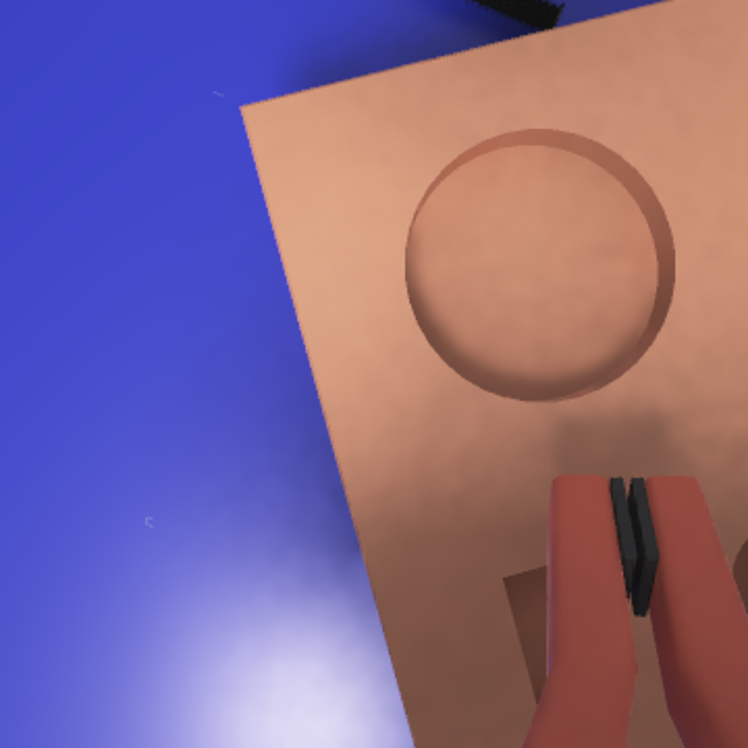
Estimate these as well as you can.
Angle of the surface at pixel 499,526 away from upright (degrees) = 90°
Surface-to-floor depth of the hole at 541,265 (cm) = 1.0 cm
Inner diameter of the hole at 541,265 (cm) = 4.5 cm
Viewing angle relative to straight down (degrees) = 2°
